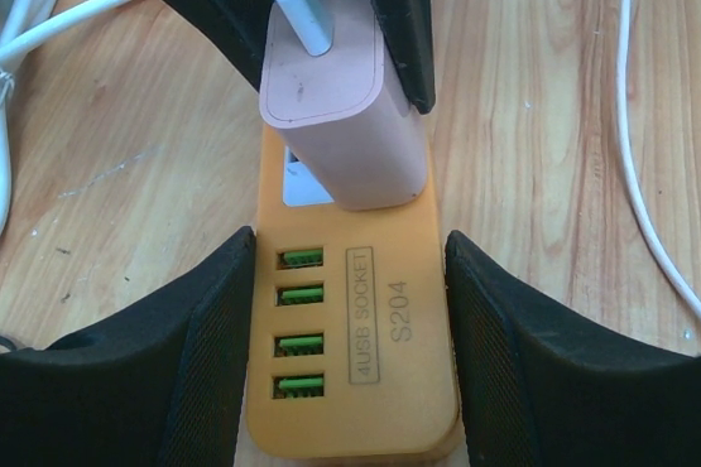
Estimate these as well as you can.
Relative to the jaws, the side-to-side position of the orange socket strip at (398, 367) is 0.4 inches right.
